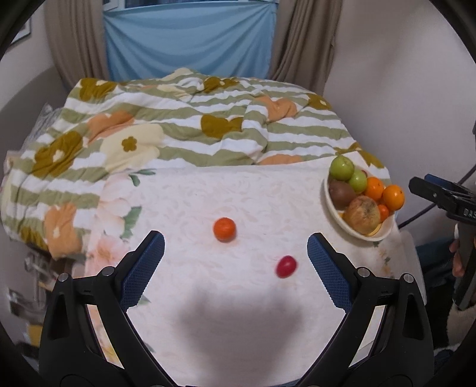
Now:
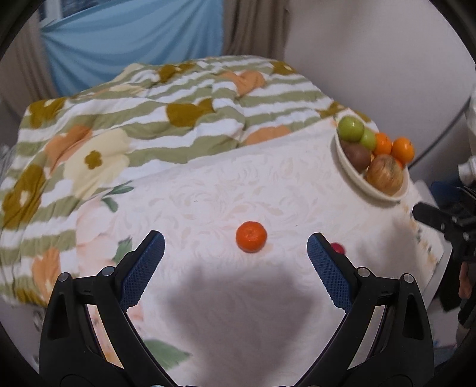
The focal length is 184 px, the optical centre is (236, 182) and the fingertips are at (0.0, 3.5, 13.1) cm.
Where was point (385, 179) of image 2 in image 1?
[358, 217]
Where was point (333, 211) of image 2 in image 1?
[302, 232]
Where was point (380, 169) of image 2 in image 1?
[356, 207]
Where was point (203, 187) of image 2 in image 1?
[203, 186]
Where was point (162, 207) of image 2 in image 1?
[170, 192]
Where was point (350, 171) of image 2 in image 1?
[328, 204]
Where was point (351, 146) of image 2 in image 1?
[337, 183]
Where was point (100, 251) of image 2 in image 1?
[116, 210]
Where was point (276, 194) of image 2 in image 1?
[257, 206]
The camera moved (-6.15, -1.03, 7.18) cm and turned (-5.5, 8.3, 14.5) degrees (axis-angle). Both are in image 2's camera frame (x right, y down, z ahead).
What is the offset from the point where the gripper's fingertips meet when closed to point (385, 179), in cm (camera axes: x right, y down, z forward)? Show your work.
In image 1: (358, 217)
Lens distortion: too large to triangulate
Estimated depth ≈ 21.9 cm
Right of the camera ≈ 23.5 cm
Down from the camera ≈ -0.4 cm
From the fingertips = (right, down, depth) - fingertips = (23.5, -0.4, 21.9) - (0.0, 3.5, 13.1) = (23.5, -3.9, 8.8) cm
Is that point where the fingertips would close? no
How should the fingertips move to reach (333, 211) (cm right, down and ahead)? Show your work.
In image 1: (302, 232)
Lens distortion: too large to triangulate
Estimated depth ≈ 24.9 cm
Right of the camera ≈ 14.7 cm
Down from the camera ≈ 4.4 cm
From the fingertips = (right, down, depth) - fingertips = (14.7, 4.4, 24.9) - (0.0, 3.5, 13.1) = (14.7, 0.9, 11.8) cm
Is that point where the fingertips would close? no
